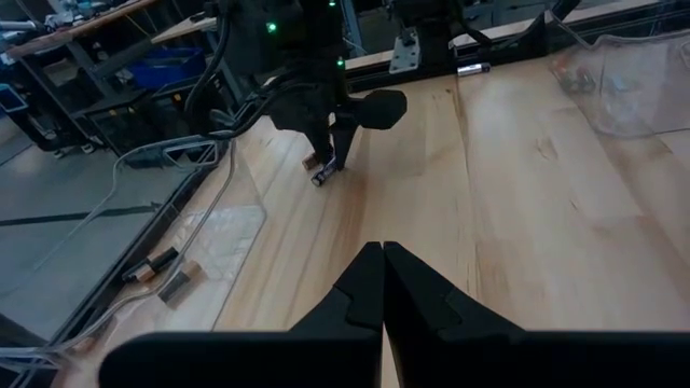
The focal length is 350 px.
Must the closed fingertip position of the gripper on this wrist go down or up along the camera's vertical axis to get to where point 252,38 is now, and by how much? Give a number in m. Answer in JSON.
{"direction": "up", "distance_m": 0.157}

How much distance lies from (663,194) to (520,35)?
0.374 m

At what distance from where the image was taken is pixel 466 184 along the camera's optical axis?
37.4 centimetres

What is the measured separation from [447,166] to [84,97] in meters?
4.009

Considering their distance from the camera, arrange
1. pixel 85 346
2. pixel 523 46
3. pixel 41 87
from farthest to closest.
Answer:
pixel 41 87
pixel 523 46
pixel 85 346

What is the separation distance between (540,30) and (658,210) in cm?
36.9

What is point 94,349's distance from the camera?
339 millimetres

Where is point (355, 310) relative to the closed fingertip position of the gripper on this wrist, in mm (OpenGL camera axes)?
(-9, -2, 46)

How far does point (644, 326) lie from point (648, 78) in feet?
0.796

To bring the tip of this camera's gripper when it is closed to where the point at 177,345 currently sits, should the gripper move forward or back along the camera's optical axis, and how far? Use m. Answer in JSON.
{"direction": "back", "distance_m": 0.076}

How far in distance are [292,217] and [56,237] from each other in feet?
8.949

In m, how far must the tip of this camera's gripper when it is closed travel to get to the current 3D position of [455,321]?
0.051

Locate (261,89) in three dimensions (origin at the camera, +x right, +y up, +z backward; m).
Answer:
(-0.087, 0.109, -0.355)

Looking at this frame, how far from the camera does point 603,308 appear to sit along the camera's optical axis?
24.0 centimetres

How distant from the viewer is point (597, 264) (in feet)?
0.871

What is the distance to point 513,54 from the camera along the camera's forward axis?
1.843ft

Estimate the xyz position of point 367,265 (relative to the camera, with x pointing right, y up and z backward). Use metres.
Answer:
(0.005, -0.017, -0.085)

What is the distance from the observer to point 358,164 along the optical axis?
18.23 inches

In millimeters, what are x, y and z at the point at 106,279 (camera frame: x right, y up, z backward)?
(-277, -95, -397)

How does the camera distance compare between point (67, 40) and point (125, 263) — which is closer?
point (125, 263)

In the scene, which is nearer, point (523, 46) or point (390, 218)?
point (390, 218)

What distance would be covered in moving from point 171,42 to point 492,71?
141.72 inches

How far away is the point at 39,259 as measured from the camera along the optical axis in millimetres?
2190

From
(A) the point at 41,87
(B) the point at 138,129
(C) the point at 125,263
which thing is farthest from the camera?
(A) the point at 41,87

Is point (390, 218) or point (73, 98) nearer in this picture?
point (390, 218)

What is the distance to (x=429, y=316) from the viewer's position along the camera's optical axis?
0.204ft

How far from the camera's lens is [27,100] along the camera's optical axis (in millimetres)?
3258
